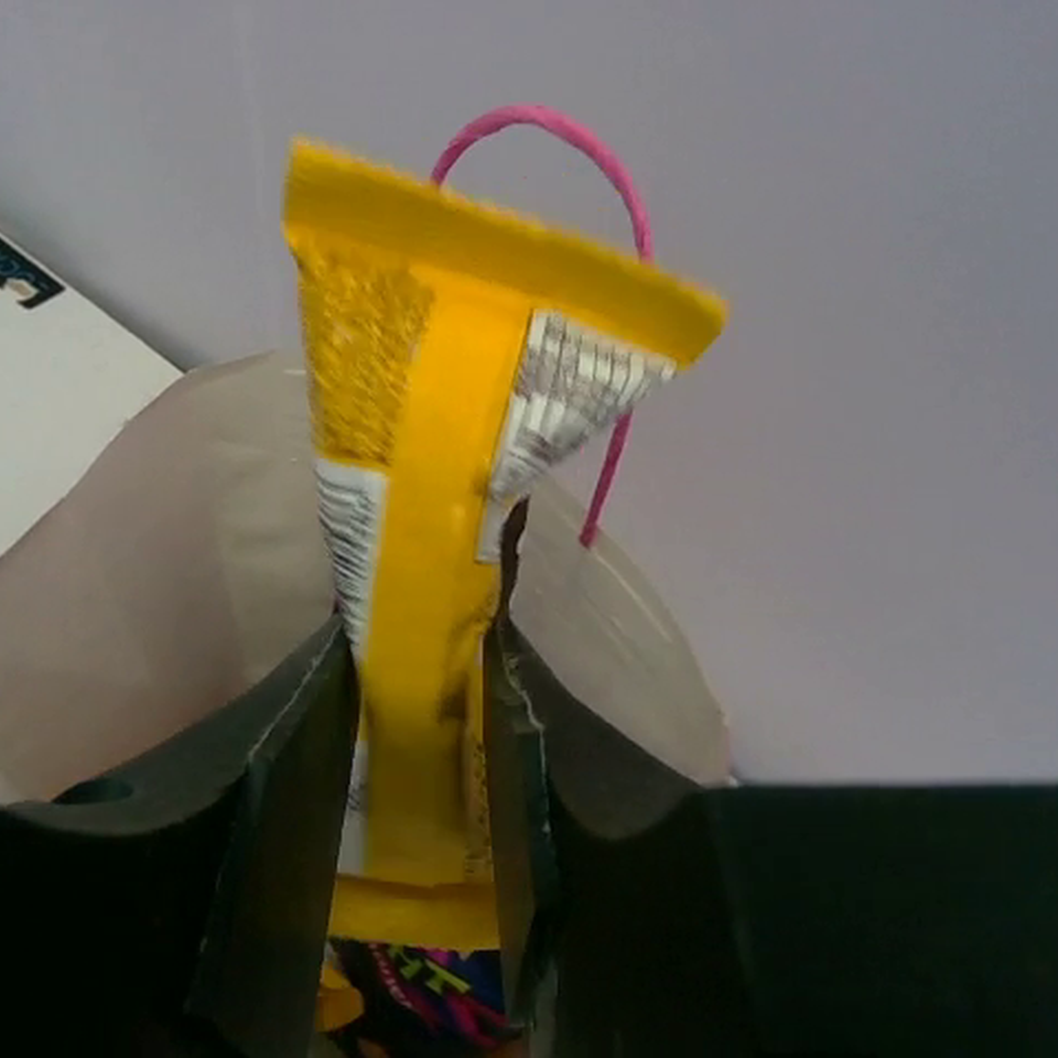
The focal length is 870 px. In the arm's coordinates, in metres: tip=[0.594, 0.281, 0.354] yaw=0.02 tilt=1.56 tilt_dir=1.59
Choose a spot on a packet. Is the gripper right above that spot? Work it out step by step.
Packet: pixel (479, 340)
Spot straight below the gripper: (420, 638)
Error right in the picture ≈ 0.004 m
Error up in the picture ≈ 0.004 m
Picture right, in the arm's axes = (cos(yaw), sin(yaw)) = (cos(0.02), sin(0.02)) = (1.000, 0.020)
Picture up, in the arm's axes = (-sin(yaw), cos(yaw)) = (-0.020, 1.000)
Move = error right * picture right + error up * picture up = 0.004 * (1.000, 0.020) + 0.004 * (-0.020, 1.000) = (0.004, 0.004) m
Goal = tip + move = (0.594, 0.281) + (0.004, 0.004) = (0.598, 0.285) m
Distance to move = sqrt(0.004^2 + 0.004^2) = 0.006 m
Lined up (within 0.02 m)? 0.006 < 0.02, so yes
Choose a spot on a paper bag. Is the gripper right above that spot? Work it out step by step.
Paper bag: pixel (175, 574)
Spot straight below the gripper: (420, 638)
Error right in the picture ≈ -0.082 m
Error up in the picture ≈ 0.092 m
Picture right, in the arm's axes = (cos(yaw), sin(yaw)) = (cos(0.02), sin(0.02)) = (1.000, 0.020)
Picture up, in the arm's axes = (-sin(yaw), cos(yaw)) = (-0.020, 1.000)
Move = error right * picture right + error up * picture up = -0.082 * (1.000, 0.020) + 0.092 * (-0.020, 1.000) = (-0.084, 0.090) m
Goal = tip + move = (0.594, 0.281) + (-0.084, 0.090) = (0.510, 0.371) m
Distance to move = sqrt((-0.084)^2 + 0.090^2) = 0.123 m
Lined up (within 0.02 m)? 0.123 >= 0.02, so no
